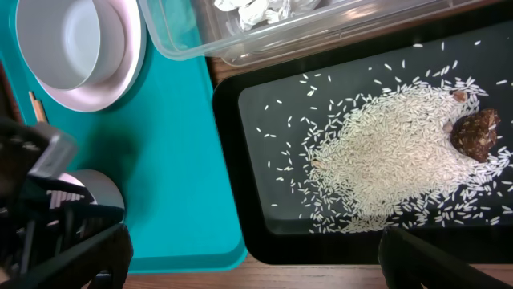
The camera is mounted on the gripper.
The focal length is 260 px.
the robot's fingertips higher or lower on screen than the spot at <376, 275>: higher
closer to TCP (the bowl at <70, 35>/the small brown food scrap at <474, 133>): the small brown food scrap
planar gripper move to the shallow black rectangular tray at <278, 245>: right 2.5 cm and down 14.5 cm
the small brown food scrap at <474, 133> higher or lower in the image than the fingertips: higher
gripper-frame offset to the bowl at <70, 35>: left 23.2 cm, up 6.0 cm and forward 27.5 cm
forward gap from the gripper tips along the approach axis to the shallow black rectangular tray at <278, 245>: 13.8 cm
